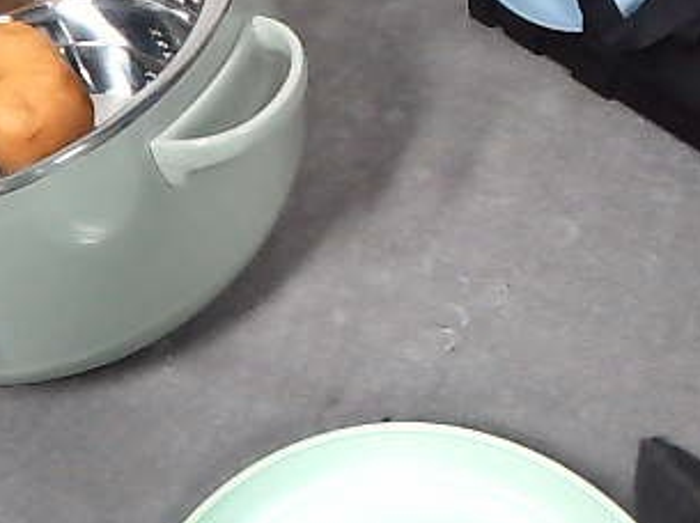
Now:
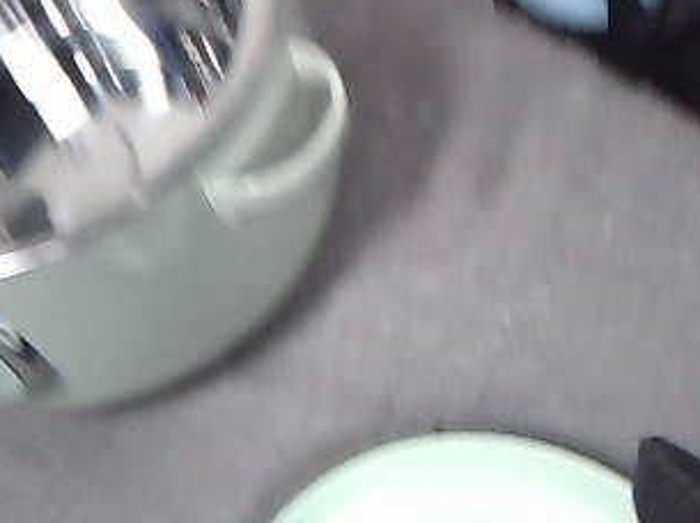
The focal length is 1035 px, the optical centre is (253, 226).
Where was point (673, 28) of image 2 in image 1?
[647, 34]
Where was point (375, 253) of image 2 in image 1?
[332, 247]
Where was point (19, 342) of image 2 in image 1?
out of view
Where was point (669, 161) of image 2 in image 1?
[637, 170]
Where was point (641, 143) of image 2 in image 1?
[610, 151]
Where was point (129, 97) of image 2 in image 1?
[92, 83]
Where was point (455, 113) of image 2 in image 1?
[424, 116]
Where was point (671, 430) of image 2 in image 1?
[634, 430]
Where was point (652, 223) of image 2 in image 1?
[618, 228]
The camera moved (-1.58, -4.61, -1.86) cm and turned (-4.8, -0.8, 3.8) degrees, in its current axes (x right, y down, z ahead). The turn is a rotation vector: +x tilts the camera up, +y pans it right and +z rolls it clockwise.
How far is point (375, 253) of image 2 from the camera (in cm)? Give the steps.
Same point in image 1: (332, 247)
Lens distortion: small
Corrected for the turn = (332, 247) rotated by (4.8, 0.8, -3.8) degrees = (345, 154)
Parallax in y = 154 - 253 = -99 px
Pixels from centre = 154 - 226 = -72 px
Depth = (focal length * move down - pixels from centre * move ahead) / parallax = (1035 * (-4.61) - (-72) * (-1.86)) / (-99) = (-4771.35 - 133.92) / (-99) = -4905.27 / (-99) = 49.5 cm
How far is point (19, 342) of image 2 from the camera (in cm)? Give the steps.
Same point in image 1: out of view, so can't triangulate
Depth by eye: about 40.3 cm
